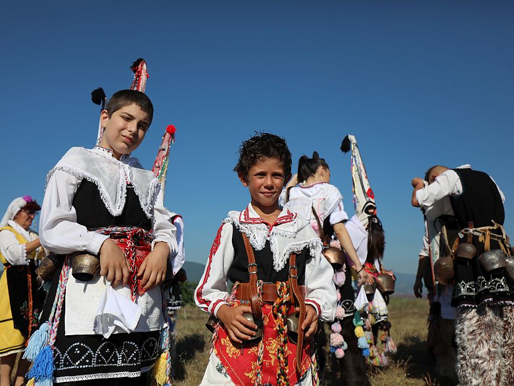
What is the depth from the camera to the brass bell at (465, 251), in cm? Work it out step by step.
Edge pixels: (455, 251), (476, 251)
Physical span parallel to the image plane ≈ 18.9 cm
Span in the image = 476 - 455 = 21 px
Focal length ≈ 440 px
Distance = focal length * physical span / span in the image = 440 * 18.9 / 21 = 396.0 cm
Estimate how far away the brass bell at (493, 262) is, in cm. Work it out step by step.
Edge pixels: (478, 260), (505, 260)
Physical span parallel to the image plane ≈ 23.3 cm
Span in the image = 505 - 478 = 27 px
Distance = focal length * physical span / span in the image = 440 * 23.3 / 27 = 379.7 cm
